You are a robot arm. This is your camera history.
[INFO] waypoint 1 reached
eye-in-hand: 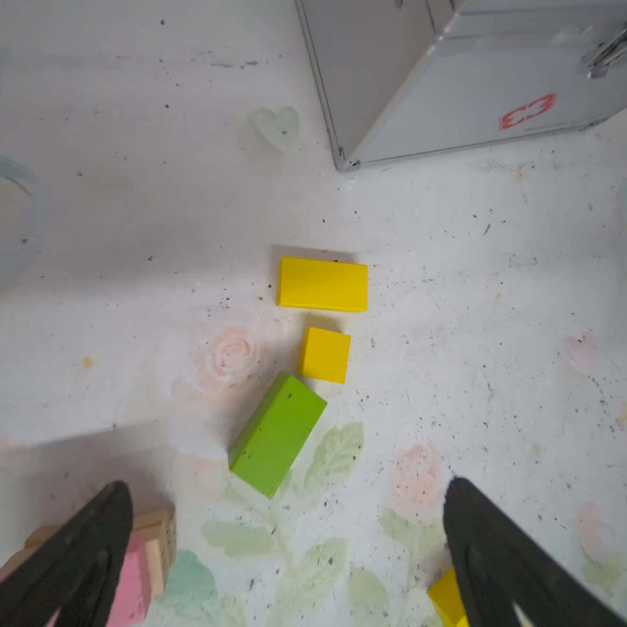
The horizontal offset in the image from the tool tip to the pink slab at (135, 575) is 67 mm to the left.
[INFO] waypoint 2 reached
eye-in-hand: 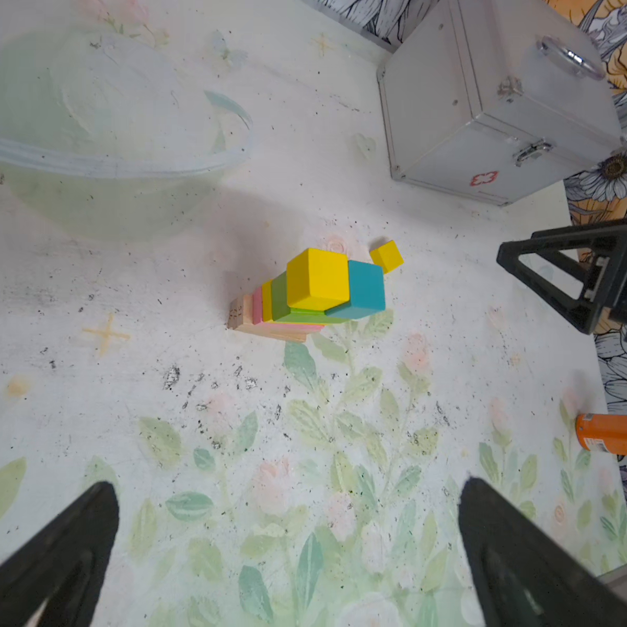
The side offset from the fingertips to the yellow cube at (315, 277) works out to 18 mm to the right.
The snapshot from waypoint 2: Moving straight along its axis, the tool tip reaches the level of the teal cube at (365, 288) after 150 mm.
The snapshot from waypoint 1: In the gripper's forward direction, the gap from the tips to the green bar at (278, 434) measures 88 mm.
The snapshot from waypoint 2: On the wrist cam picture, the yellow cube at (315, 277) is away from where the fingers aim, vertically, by 3 mm up.
